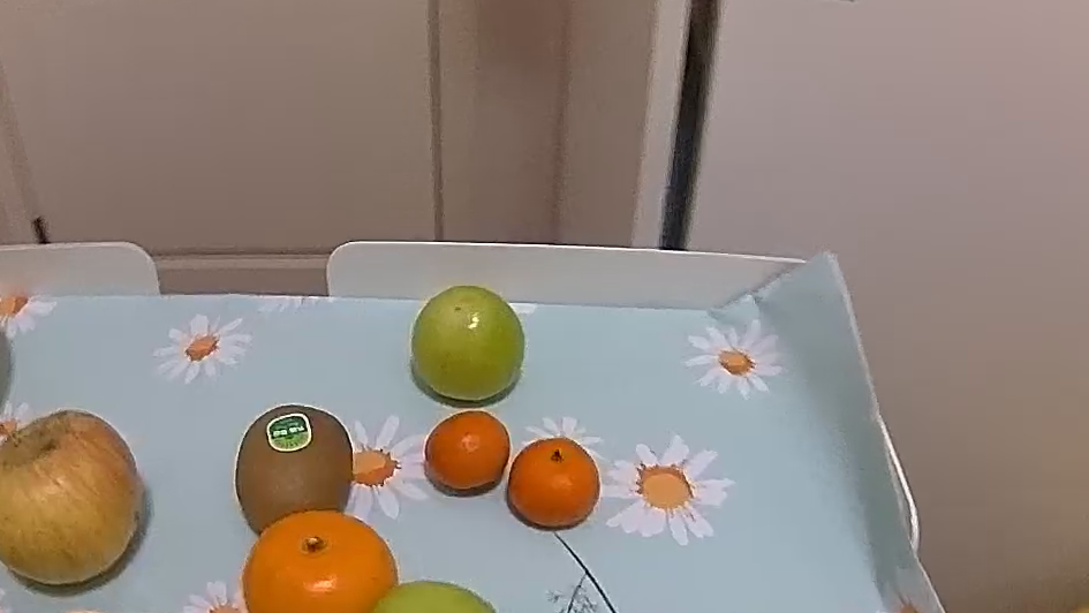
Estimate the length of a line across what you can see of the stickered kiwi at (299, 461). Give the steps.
Real size: about 5.2 cm
Edge pixels: (234, 479), (352, 447)
Size in the image = sqrt((352 - 234)^2 + (479 - 447)^2) = 122 px
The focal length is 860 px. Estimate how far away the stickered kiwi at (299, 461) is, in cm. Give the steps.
Depth = focal length * real size / size in the image = 860 * 5.2 / 122 = 36.7 cm
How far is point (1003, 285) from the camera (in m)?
0.52
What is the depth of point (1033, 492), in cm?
66.6
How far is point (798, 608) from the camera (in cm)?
32.9
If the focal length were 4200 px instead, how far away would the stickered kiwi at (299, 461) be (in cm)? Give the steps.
Depth = focal length * real size / size in the image = 4200 * 5.2 / 122 = 179.0 cm
